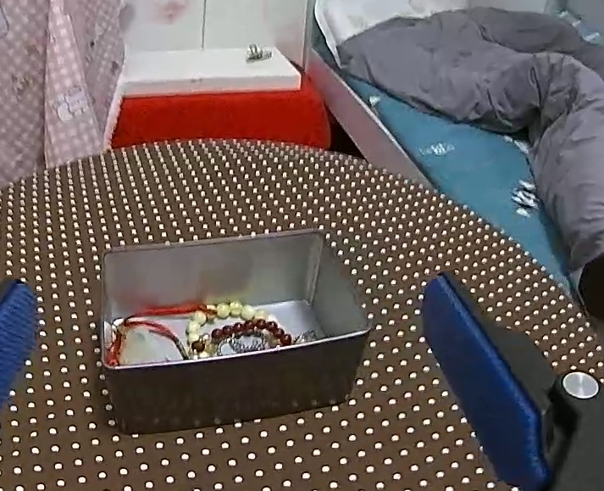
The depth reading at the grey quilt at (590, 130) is 90.9 centimeters.
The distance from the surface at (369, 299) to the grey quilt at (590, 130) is 77.7 centimeters.
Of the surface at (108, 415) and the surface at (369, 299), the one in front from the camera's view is the surface at (108, 415).
